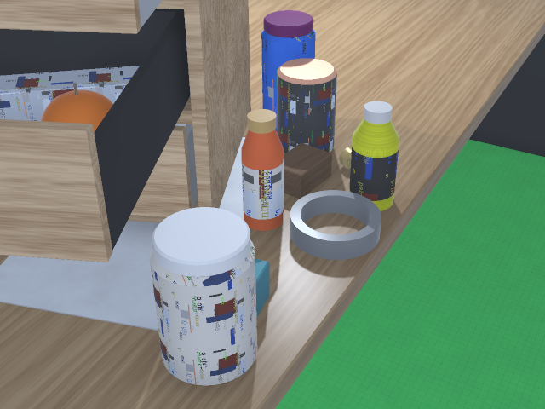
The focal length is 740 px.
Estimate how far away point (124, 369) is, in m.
0.646
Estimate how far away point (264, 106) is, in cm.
100.4
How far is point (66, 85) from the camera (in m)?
0.709
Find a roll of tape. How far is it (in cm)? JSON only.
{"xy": [329, 242], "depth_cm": 76.2}
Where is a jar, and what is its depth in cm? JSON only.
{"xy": [205, 295], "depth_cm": 56.7}
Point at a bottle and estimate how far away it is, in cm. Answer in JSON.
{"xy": [375, 155], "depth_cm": 80.7}
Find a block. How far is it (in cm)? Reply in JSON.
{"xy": [305, 169], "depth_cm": 86.2}
